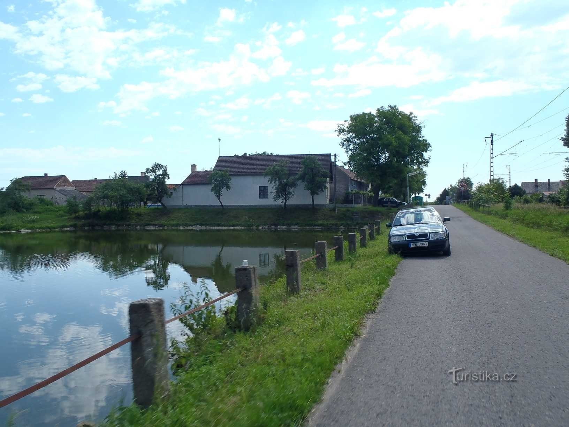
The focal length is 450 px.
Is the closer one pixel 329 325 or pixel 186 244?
pixel 329 325

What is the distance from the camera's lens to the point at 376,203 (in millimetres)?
56156

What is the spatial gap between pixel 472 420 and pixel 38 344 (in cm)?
812

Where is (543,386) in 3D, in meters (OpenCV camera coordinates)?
(2.47, 1.64, 4.29)

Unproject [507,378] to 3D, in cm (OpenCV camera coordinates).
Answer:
(223, 165, 451)

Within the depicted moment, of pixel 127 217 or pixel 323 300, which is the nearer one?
pixel 323 300

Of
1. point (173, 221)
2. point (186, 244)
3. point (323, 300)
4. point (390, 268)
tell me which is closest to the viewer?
point (323, 300)

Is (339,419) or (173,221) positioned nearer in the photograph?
(339,419)

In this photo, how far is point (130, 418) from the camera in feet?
13.8

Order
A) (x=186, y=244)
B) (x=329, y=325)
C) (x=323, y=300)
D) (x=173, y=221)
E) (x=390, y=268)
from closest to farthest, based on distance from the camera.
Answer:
(x=329, y=325) < (x=323, y=300) < (x=390, y=268) < (x=186, y=244) < (x=173, y=221)

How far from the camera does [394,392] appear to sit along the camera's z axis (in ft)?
14.1

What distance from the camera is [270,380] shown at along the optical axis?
4.65 metres

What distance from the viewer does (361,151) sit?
53031mm

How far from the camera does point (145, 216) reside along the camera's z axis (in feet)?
173

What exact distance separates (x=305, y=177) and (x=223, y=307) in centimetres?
3979

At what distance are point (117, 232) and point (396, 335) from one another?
145ft

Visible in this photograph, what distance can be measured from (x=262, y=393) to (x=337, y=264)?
9560mm

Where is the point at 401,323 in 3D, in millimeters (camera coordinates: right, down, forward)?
(1721, 1613, 6625)

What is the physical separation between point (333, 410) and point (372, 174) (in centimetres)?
5055

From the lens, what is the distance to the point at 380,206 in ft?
184

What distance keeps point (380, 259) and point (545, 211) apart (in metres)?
16.5

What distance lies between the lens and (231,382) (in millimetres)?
4891

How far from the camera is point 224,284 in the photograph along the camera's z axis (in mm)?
14227
